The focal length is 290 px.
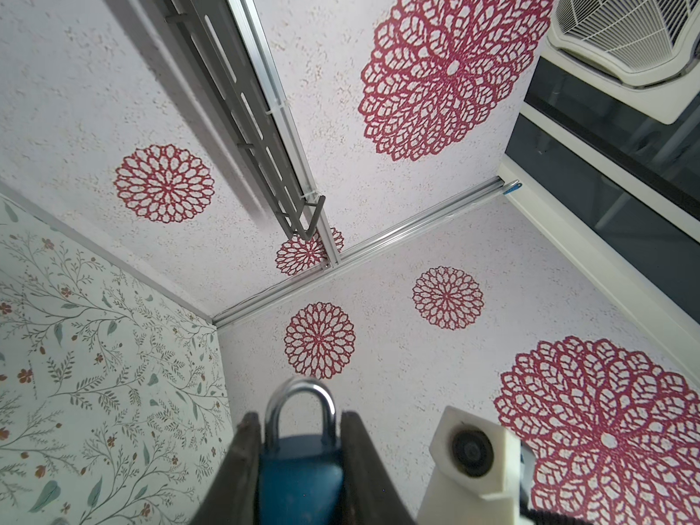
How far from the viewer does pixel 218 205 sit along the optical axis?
0.590 m

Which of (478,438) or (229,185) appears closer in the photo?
(478,438)

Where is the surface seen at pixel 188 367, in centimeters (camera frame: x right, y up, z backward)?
(-36.7, -22.4, -61.8)

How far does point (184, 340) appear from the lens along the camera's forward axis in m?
0.647

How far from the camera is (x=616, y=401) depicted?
0.680 m

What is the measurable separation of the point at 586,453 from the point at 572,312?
0.269m

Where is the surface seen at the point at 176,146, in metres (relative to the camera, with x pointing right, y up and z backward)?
(-0.300, 0.188, -0.465)

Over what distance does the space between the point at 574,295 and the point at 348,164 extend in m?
0.605

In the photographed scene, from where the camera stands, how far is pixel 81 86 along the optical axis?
1.138 ft

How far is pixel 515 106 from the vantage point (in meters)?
0.727

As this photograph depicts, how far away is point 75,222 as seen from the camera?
1.518 ft

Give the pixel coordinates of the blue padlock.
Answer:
(299, 473)

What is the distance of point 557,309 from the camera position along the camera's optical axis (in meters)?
0.773

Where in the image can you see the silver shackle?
(300, 399)

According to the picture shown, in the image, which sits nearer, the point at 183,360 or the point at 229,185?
the point at 229,185

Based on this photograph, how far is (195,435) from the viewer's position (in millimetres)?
554

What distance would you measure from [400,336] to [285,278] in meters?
0.369

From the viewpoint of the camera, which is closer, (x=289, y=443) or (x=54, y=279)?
(x=289, y=443)

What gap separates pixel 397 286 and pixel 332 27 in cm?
59.8
